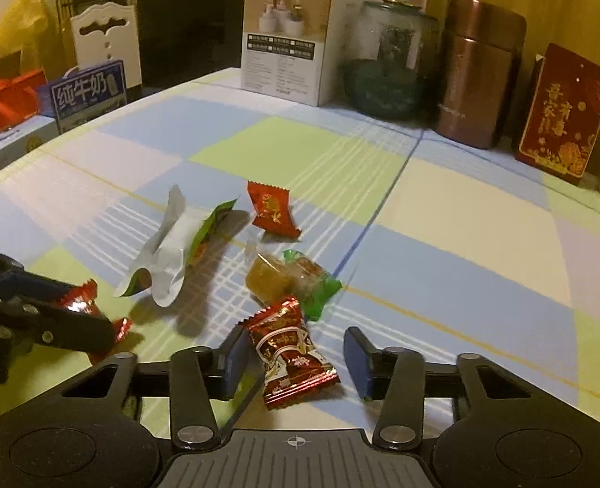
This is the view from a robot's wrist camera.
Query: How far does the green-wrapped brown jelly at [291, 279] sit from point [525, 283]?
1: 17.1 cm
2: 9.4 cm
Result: 1: 17.1 cm
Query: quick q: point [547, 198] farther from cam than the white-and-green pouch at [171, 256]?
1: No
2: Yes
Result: 2: Yes
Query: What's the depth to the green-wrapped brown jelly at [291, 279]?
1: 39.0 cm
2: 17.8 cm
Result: 2: 17.8 cm
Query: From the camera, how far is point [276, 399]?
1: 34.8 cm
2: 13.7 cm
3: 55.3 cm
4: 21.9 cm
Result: 2: 13.7 cm
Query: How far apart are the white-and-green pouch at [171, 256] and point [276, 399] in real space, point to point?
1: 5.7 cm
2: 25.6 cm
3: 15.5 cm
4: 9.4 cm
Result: 4: 9.4 cm
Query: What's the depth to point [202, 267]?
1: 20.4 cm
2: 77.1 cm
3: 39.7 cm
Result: 1: 20.4 cm
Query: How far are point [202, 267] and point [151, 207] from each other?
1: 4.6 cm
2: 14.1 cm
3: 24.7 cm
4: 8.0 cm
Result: 4: 8.0 cm
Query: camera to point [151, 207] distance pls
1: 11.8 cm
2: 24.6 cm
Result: 2: 24.6 cm
